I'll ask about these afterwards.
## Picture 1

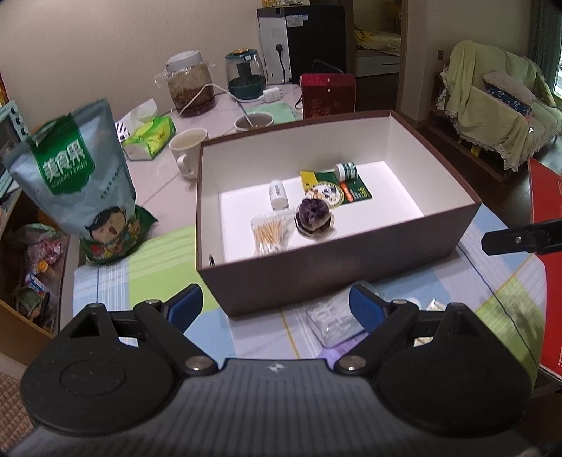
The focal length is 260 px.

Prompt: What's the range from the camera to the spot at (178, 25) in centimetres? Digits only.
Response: 87.3

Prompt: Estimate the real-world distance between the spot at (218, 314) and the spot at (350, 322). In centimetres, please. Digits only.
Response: 16.9

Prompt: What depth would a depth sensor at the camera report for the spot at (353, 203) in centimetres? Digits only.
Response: 42.8

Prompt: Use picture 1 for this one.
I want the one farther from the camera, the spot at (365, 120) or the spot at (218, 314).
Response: spot at (365, 120)

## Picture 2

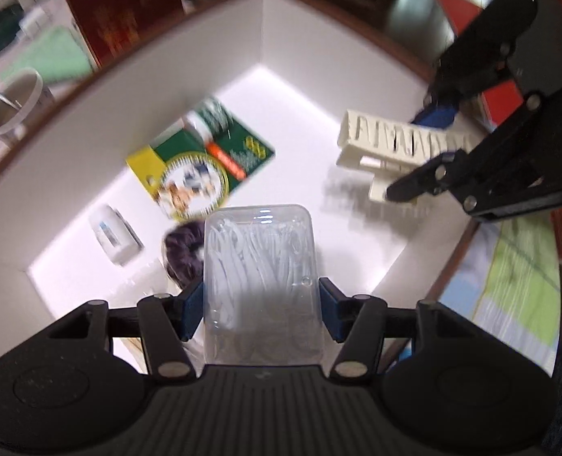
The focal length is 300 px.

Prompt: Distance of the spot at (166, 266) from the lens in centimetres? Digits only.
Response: 20.8

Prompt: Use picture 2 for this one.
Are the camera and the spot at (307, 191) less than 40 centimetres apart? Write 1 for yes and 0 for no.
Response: 1

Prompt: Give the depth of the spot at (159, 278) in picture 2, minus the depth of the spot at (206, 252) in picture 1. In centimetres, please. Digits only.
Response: -5.1

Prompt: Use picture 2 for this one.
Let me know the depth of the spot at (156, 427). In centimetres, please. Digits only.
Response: 4.2

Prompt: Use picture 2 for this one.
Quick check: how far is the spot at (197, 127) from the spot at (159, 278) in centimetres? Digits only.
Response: 13.0

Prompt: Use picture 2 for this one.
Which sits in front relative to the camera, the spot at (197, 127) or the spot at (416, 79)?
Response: spot at (416, 79)

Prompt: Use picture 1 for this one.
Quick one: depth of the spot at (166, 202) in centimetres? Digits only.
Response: 49.4

